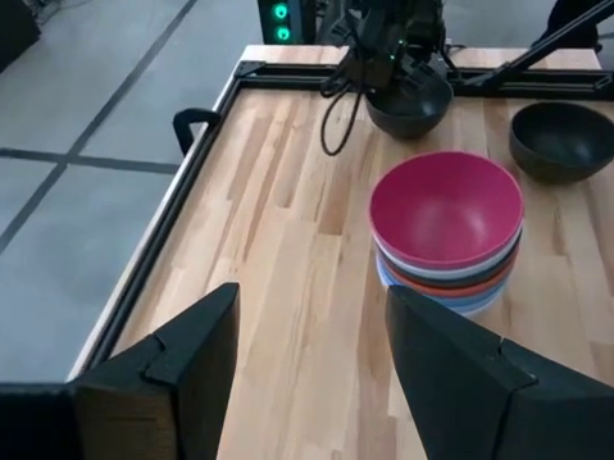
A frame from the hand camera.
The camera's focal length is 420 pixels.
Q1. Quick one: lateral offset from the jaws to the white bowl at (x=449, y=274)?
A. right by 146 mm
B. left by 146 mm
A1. A. right by 146 mm

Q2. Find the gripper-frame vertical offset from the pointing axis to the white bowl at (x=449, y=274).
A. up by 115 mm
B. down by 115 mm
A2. B. down by 115 mm

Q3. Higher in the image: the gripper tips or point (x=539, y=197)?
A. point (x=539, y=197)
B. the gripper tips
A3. A. point (x=539, y=197)

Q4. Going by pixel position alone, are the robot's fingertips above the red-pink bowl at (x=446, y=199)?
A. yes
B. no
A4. B. no

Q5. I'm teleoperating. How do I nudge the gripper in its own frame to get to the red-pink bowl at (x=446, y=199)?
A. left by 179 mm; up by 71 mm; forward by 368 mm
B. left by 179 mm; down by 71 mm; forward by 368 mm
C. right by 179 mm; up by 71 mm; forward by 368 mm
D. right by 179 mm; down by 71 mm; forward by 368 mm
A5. D. right by 179 mm; down by 71 mm; forward by 368 mm

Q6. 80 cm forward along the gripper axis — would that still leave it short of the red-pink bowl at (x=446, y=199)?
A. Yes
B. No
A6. B. No

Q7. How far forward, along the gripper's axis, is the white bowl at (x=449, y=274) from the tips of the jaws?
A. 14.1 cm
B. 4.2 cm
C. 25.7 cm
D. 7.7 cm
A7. C. 25.7 cm

